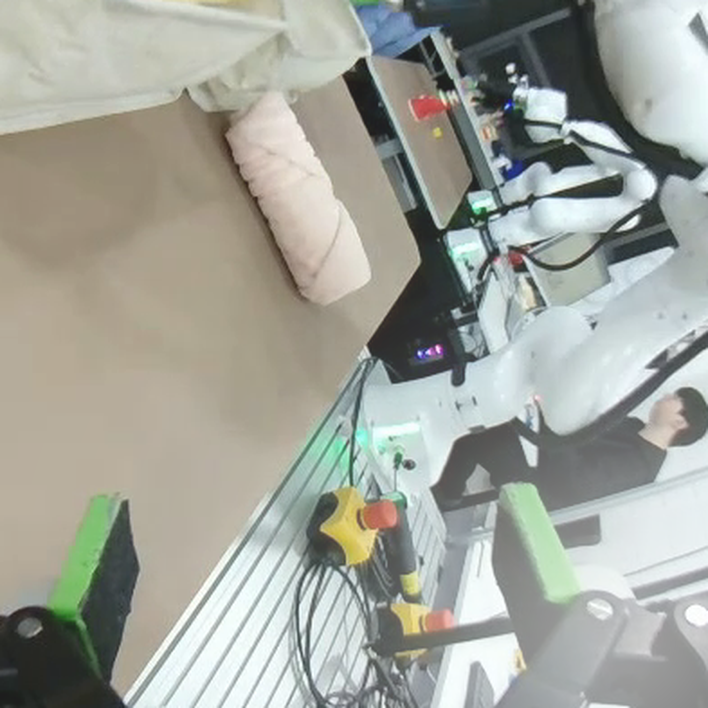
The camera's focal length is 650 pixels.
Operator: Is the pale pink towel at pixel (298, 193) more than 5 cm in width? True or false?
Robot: true
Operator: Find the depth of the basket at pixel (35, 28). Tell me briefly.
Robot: Maybe 30.0 cm.
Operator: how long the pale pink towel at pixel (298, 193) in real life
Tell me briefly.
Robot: That's around 20.9 cm.
